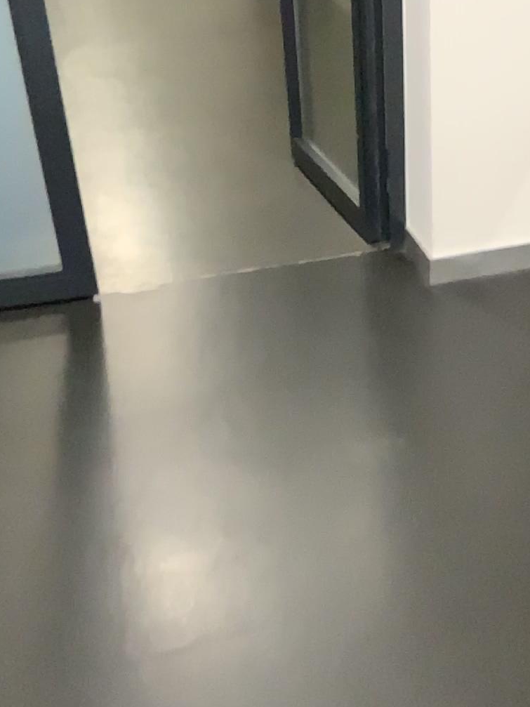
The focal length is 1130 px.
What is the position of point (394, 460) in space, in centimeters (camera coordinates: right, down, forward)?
(28, 23, 243)

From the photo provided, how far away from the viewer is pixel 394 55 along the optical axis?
10.2 feet

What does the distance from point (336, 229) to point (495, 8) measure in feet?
3.16

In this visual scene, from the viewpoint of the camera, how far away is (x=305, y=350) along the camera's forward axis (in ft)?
9.55

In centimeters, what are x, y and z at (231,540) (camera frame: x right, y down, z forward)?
(-7, 37, 224)

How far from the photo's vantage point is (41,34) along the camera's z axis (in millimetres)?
3082

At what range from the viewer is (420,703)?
182 cm

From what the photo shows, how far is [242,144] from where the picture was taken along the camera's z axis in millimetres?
4443

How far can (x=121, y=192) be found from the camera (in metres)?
4.01

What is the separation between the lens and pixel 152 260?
3.51 metres

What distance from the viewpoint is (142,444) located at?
2579mm

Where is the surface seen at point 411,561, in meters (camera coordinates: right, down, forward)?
(0.28, 0.40, 2.14)

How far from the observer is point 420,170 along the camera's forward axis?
3.17 meters

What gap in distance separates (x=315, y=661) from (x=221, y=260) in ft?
5.83
